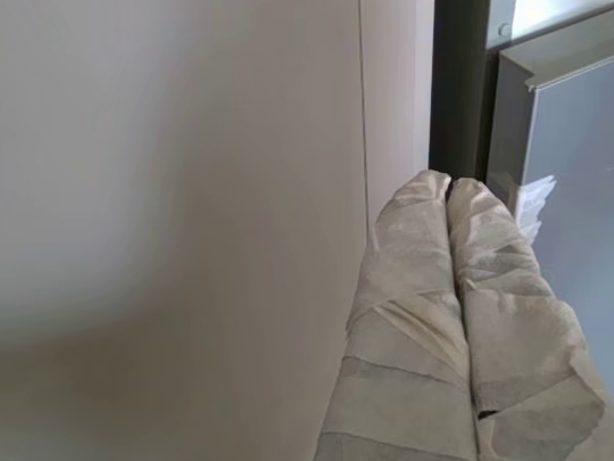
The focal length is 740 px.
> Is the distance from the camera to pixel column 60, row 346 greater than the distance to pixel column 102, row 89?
Yes
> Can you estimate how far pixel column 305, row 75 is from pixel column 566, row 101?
It's about 20.5 cm.
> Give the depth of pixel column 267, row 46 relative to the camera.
Maybe 49.4 cm.
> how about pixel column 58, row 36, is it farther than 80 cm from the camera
No
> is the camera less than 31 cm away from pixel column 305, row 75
No
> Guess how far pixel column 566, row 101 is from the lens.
Around 56.2 cm.
